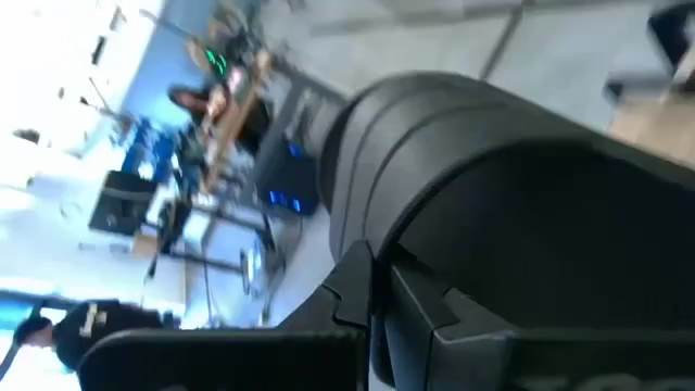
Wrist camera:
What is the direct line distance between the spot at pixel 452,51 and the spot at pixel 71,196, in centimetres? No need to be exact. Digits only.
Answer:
448
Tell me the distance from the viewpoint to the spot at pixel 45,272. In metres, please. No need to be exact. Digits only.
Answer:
3.92
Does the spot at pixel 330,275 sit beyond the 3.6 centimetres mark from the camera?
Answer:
Yes
